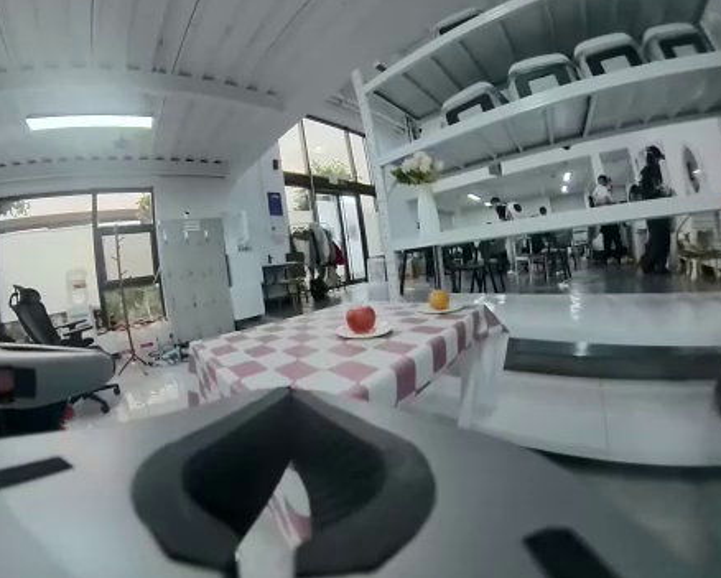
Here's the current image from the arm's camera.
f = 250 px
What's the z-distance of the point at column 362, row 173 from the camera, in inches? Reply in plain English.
The point at column 362, row 173 is at a depth of 249.4 inches.
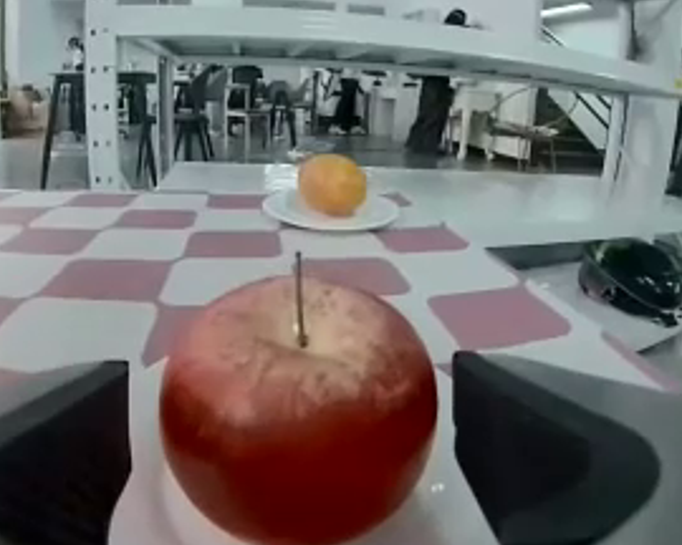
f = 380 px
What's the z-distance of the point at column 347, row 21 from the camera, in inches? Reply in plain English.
The point at column 347, row 21 is at a depth of 21.0 inches.
